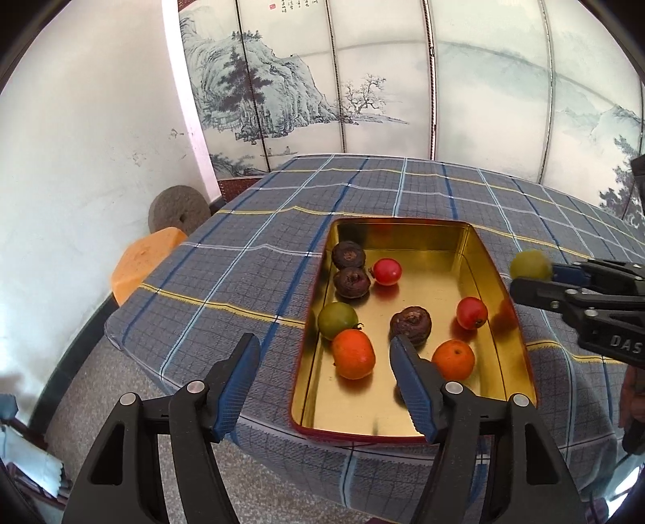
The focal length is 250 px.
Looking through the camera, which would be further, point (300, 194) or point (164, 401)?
point (300, 194)

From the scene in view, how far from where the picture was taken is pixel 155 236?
80.4 cm

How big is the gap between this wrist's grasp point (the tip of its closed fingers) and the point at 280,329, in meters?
0.126

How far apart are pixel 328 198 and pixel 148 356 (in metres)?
0.390

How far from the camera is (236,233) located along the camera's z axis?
39.9 centimetres

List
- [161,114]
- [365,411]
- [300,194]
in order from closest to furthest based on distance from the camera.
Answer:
[365,411] → [300,194] → [161,114]

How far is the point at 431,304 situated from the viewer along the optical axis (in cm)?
24.4

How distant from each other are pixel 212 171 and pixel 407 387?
1872 mm

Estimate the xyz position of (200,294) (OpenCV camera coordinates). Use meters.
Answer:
(-0.162, 0.028, 0.298)

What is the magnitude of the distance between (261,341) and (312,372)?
66 millimetres

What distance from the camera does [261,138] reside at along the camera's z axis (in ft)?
4.225

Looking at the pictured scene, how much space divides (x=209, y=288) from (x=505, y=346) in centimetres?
34.5

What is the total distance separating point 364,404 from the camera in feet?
0.587

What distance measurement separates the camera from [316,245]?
34.4 centimetres

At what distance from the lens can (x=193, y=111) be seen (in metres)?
1.248

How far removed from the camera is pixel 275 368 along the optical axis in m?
0.213

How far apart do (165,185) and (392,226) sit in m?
1.619

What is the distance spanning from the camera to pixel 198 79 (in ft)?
3.508

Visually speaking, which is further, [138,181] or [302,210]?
[138,181]

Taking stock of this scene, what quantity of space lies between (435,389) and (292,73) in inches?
54.96

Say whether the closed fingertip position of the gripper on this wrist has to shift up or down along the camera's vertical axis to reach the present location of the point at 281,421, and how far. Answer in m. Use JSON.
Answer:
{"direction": "down", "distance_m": 0.087}

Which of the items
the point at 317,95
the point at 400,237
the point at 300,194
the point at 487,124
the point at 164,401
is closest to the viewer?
the point at 164,401

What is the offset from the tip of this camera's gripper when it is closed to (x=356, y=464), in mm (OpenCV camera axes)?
(24, 108, 12)

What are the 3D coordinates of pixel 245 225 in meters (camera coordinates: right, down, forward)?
(-0.138, -0.082, 0.415)

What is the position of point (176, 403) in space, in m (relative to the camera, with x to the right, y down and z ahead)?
(-0.048, 0.042, 0.062)

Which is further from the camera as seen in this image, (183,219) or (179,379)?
(183,219)

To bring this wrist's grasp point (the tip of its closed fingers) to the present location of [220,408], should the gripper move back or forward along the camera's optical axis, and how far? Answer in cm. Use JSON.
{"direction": "back", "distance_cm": 6.4}
